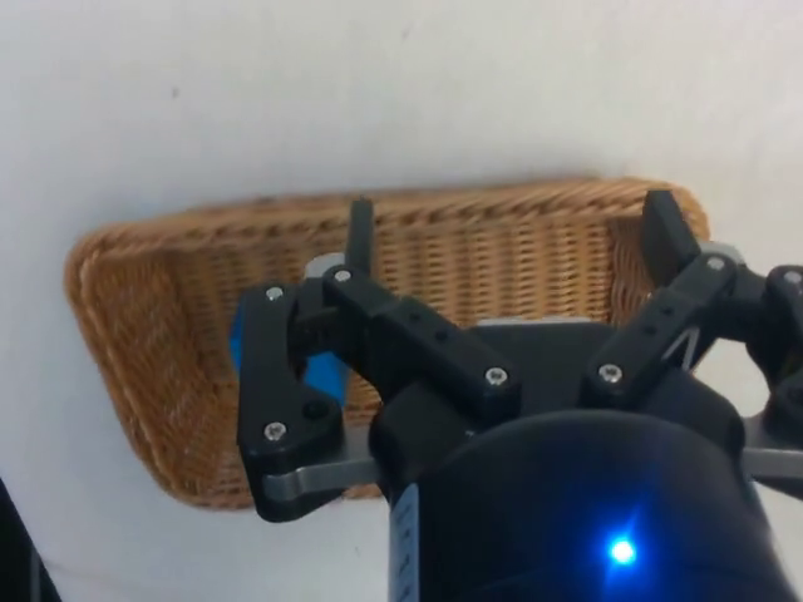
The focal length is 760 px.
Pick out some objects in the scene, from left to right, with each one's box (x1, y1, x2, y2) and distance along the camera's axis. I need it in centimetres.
white object: [0, 0, 803, 602]; 37.3 cm
brown wicker basket: [65, 179, 708, 508]; 40.2 cm

